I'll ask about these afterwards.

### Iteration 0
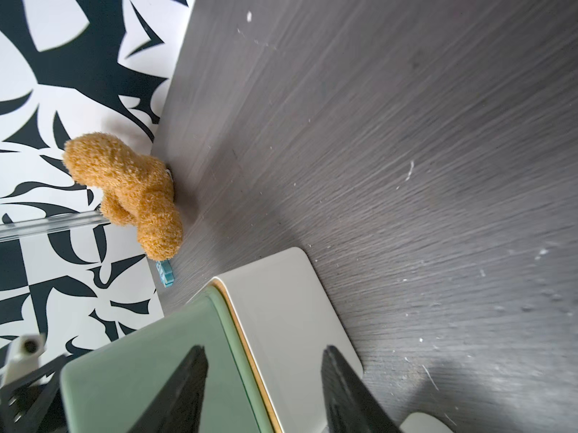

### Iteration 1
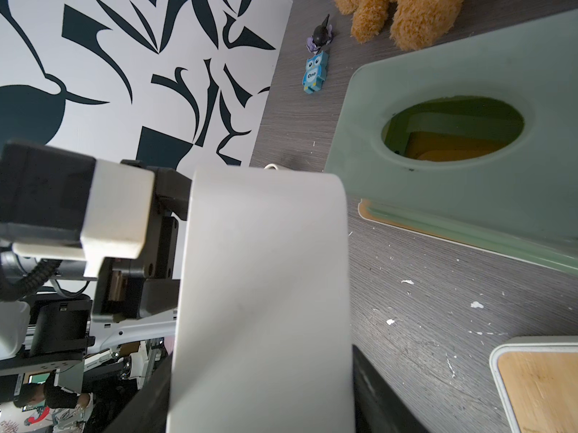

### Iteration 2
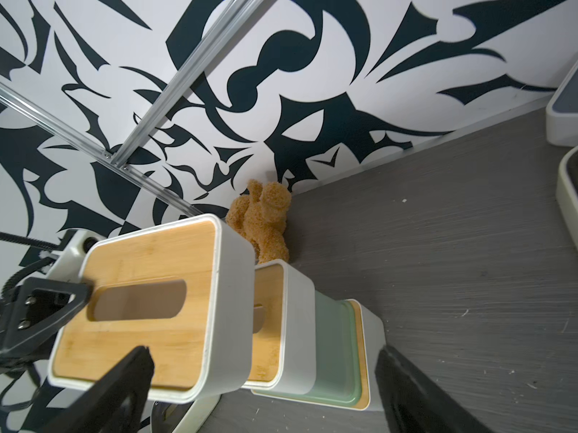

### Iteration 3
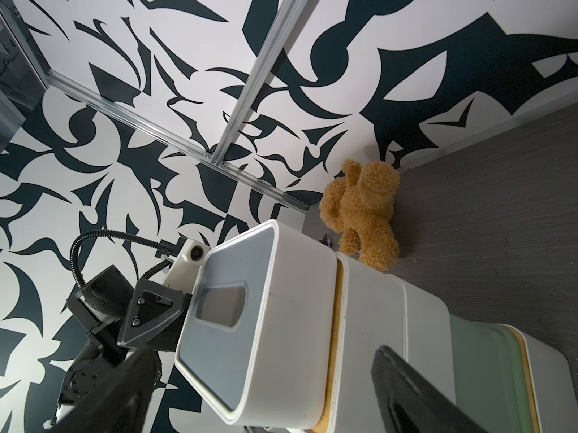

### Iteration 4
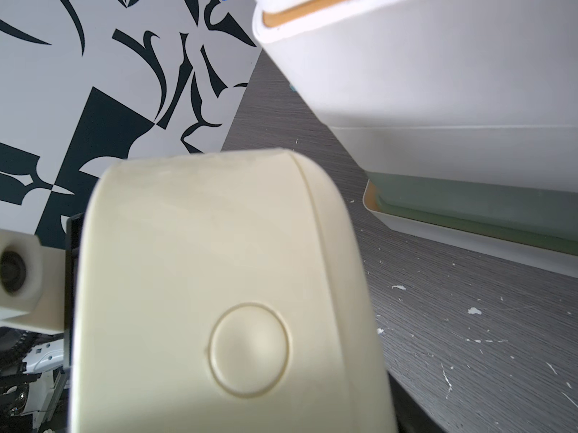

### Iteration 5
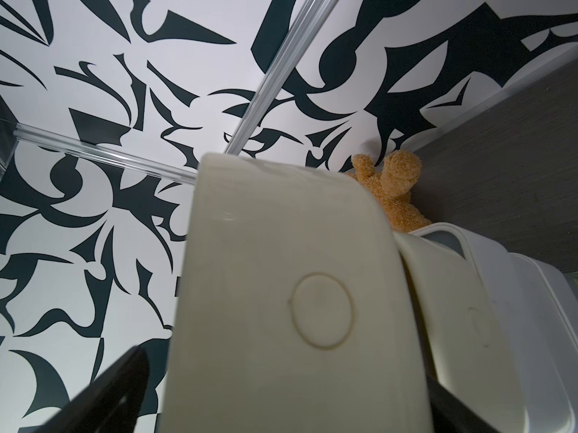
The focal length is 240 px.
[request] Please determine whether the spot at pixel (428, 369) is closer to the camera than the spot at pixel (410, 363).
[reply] no
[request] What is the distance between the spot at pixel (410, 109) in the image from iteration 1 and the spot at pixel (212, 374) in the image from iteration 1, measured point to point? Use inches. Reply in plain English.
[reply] Estimated: 8.0 inches.
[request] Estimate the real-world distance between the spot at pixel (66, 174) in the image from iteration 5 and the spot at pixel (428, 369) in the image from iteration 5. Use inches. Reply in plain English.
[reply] Best guess: 34.7 inches.
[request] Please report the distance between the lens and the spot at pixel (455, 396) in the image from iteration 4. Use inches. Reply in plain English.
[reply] Roughly 11.0 inches.
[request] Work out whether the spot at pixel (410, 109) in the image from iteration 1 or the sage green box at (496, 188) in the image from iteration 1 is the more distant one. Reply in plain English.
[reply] The spot at pixel (410, 109) in the image from iteration 1 sits farther back.
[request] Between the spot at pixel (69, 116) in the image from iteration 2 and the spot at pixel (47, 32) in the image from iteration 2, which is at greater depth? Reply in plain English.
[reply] The spot at pixel (69, 116) in the image from iteration 2 is farther.
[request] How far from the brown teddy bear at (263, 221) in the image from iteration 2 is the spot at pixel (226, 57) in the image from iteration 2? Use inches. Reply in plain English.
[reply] About 13.8 inches, straight-line.
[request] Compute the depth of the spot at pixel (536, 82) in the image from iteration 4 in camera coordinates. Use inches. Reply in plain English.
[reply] Its depth is about 2.8 inches.
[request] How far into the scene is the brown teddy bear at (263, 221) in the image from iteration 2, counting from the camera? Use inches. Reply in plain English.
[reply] Estimated at 25.1 inches.
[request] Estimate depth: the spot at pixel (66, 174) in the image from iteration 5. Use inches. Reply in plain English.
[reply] It's about 24.8 inches away.
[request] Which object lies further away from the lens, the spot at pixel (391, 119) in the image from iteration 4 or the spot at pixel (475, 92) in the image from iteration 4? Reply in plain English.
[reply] The spot at pixel (391, 119) in the image from iteration 4.
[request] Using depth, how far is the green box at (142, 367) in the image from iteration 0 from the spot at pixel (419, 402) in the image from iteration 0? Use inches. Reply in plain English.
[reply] roughly 7.9 inches
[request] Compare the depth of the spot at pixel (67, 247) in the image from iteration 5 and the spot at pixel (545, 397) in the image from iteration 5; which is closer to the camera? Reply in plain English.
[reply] The spot at pixel (545, 397) in the image from iteration 5 is closer.
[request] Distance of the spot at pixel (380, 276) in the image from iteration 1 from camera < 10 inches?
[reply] no
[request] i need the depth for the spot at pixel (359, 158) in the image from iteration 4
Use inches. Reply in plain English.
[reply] The depth is 6.7 inches.
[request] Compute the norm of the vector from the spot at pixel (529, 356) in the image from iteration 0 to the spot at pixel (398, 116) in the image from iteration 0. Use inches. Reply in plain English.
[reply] I'd say 5.8 inches.
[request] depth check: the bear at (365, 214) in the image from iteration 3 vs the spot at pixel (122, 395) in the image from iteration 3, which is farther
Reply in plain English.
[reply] The farther one is the bear at (365, 214) in the image from iteration 3.
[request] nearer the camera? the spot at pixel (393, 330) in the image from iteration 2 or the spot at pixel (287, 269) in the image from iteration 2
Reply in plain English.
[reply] The spot at pixel (287, 269) in the image from iteration 2 is in front.
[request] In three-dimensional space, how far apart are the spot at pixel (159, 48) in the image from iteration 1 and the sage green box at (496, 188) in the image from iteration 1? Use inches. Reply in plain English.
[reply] Approximately 27.7 inches.
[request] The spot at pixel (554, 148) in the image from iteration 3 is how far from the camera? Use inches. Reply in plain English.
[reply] 15.4 inches, roughly.
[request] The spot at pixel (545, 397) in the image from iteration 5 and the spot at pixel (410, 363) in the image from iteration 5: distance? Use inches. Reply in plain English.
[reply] I'd say 6.1 inches.
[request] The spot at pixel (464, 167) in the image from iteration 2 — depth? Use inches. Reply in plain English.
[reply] I'd say 18.6 inches.
